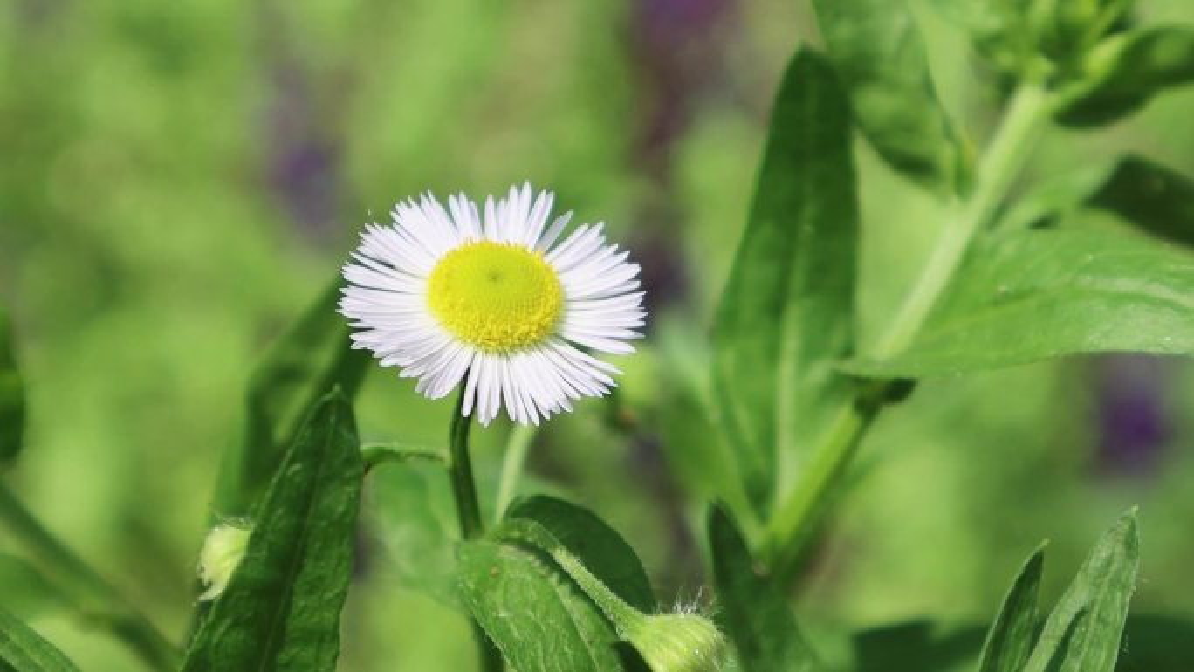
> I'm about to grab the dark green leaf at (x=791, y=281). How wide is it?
Approximately 0.9 centimetres.
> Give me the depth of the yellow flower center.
The camera is 13.4 centimetres from the yellow flower center.
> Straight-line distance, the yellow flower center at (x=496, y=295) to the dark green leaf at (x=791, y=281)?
It's about 4.0 centimetres.
